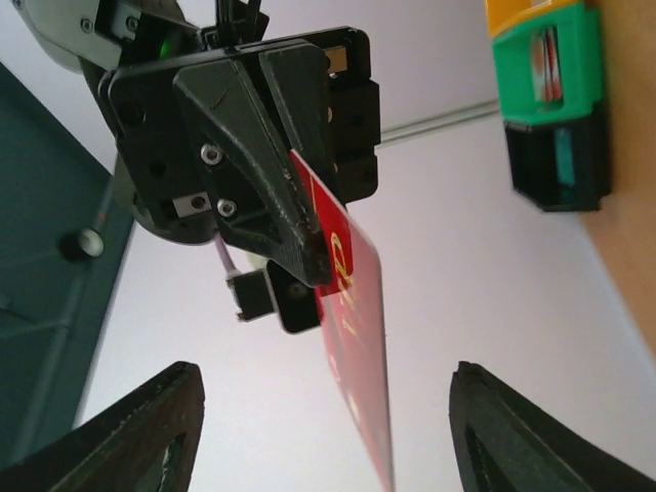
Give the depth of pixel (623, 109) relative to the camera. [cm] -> Its depth is about 43.7 cm.
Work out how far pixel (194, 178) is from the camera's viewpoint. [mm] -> Roughly 160 mm from the viewpoint.
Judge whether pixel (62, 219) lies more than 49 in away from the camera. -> Yes.
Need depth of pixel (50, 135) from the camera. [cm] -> That's 244.5 cm.
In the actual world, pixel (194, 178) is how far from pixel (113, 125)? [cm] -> I'd say 3.4 cm.
